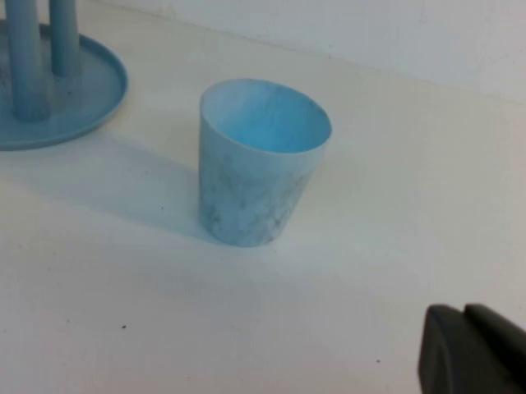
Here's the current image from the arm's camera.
### longest dimension the light blue cup at [259, 159]
Use cm. Just the number.
10.4

### From this photo, how wide is the light blue cup at [259, 159]? Use cm. Just the number.
6.8

### From where this photo was taken, how far away is the light blue cup at [259, 159]? Use cm. Just the number.
25.9

